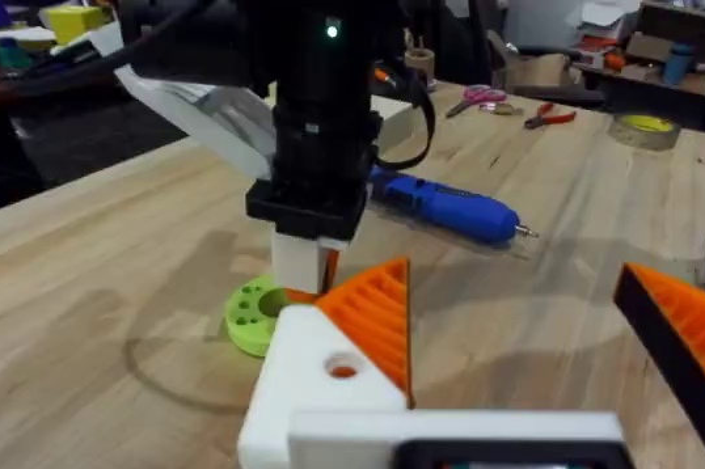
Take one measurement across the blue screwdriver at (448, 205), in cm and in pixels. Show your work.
Physical size ~ 4.4 cm
Edges: (441, 227), (454, 188)
Size in the image = sqrt((454 - 441)**2 + (227 - 188)**2) = 41 px
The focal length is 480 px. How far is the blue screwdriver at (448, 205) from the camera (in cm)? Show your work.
Depth = focal length * physical size / size in the image = 480 * 4.4 / 41 = 51.5 cm
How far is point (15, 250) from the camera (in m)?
0.463
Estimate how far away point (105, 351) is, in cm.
36.3
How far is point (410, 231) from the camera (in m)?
0.528
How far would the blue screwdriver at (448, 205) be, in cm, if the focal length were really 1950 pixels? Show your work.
Depth = focal length * physical size / size in the image = 1950 * 4.4 / 41 = 209.3 cm
